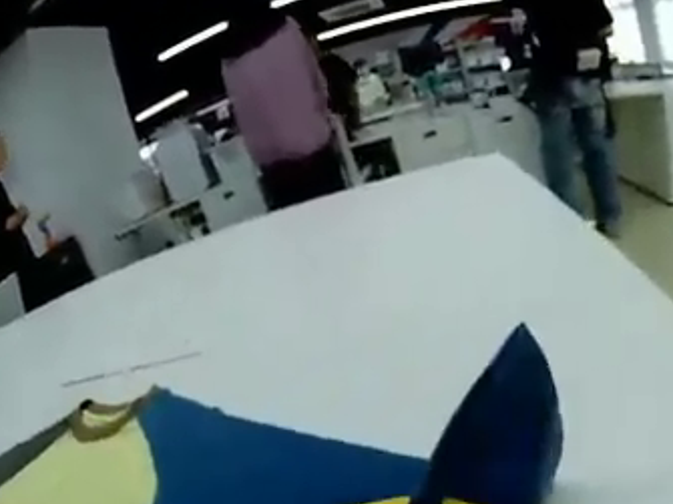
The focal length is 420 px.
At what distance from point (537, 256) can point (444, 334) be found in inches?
5.75

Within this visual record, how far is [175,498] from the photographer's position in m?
0.239

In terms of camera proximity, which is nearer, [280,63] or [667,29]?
[280,63]

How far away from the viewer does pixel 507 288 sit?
1.170 feet

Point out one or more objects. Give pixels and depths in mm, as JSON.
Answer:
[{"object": "blue sleeve", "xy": [332, 480], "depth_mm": 223}, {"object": "white table", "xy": [352, 270], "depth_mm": 519}]

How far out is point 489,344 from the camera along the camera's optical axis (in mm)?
291

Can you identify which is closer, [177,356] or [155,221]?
[177,356]

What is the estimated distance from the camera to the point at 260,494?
8.98 inches

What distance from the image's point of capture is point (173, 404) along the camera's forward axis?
35.7 cm

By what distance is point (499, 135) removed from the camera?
6.801 ft

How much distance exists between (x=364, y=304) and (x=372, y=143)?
6.299 ft

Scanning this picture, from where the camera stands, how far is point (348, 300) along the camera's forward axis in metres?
0.443

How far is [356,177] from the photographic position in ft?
7.110

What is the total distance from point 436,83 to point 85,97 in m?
3.977

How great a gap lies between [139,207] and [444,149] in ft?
6.297

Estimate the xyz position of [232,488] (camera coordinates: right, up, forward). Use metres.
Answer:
(-0.073, -0.148, 0.238)

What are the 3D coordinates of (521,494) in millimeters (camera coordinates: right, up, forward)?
(62, -84, 120)

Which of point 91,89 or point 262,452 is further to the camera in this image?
point 91,89
